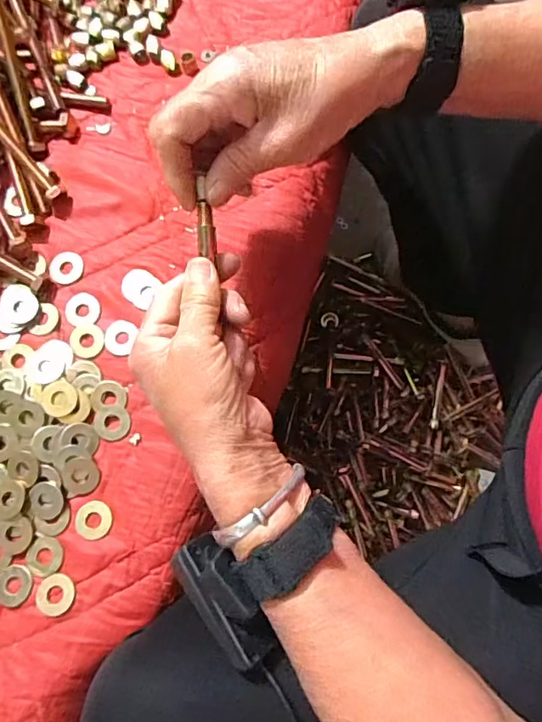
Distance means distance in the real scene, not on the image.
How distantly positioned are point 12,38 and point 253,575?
401mm

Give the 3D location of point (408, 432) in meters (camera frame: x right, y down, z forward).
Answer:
(0.188, 0.099, 0.699)

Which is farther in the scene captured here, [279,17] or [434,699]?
[279,17]

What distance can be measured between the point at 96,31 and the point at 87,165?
0.12m

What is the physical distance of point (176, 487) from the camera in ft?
1.12

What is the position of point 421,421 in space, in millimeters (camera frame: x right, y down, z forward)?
(211, 85, 712)

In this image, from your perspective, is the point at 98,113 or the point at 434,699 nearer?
the point at 434,699

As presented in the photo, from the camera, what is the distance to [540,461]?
12.90 inches

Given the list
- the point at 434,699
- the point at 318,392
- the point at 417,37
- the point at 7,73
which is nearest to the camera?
the point at 434,699

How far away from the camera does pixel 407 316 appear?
0.77 m

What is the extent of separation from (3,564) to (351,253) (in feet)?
2.23

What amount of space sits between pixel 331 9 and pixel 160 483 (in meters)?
0.39

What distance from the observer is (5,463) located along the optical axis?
0.34m

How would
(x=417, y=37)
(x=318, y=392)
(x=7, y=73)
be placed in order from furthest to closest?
(x=318, y=392) → (x=7, y=73) → (x=417, y=37)

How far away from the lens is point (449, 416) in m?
0.69

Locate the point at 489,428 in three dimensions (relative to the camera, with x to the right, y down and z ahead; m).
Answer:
(0.312, 0.096, 0.726)

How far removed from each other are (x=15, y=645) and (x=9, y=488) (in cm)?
9.8

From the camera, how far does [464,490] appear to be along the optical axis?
73.9 centimetres

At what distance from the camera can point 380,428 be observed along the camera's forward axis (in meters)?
0.67

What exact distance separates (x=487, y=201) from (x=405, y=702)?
360 millimetres

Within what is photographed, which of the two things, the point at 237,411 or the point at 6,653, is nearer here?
the point at 237,411

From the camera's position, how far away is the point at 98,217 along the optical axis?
38.3 centimetres

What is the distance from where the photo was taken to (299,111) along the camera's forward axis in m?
0.26
